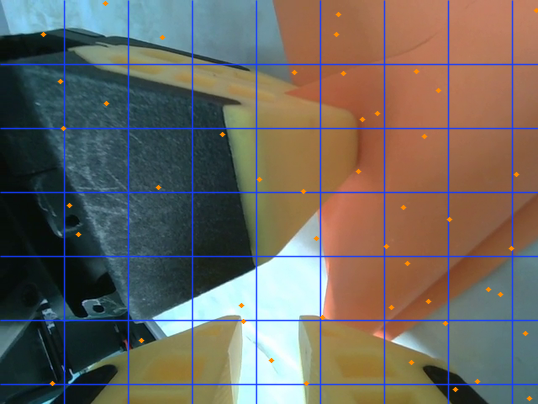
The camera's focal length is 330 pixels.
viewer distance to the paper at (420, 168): 8 centimetres.
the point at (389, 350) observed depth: 7 centimetres.
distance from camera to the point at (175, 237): 6 centimetres.
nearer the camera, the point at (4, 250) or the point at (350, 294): The point at (4, 250).
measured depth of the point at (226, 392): 7 centimetres.
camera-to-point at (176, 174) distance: 6 centimetres.
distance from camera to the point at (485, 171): 7 centimetres.
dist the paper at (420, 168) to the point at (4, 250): 9 centimetres.
